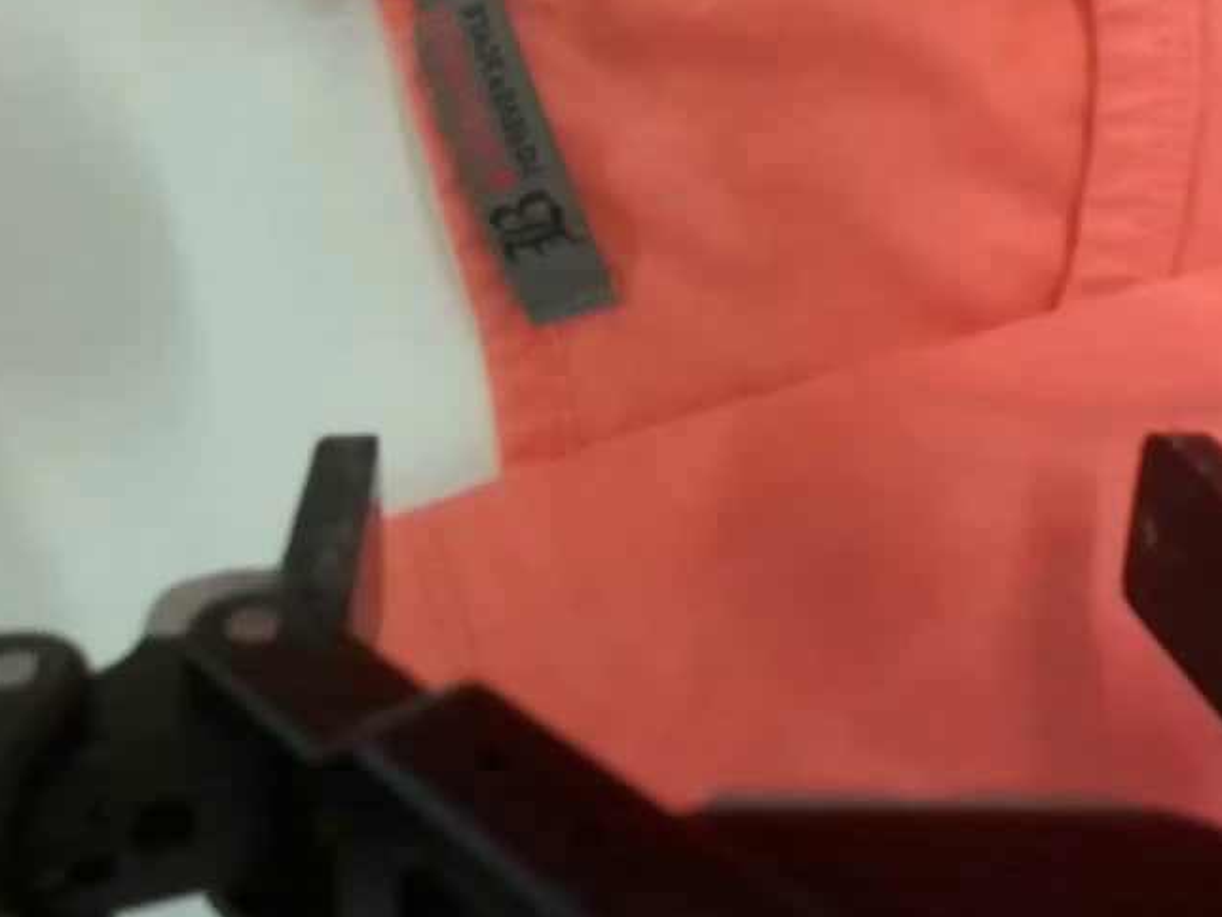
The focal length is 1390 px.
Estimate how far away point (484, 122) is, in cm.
17.9
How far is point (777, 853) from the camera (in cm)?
8.8
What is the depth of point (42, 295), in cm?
20.4
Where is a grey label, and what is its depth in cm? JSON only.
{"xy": [469, 59], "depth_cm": 17.7}
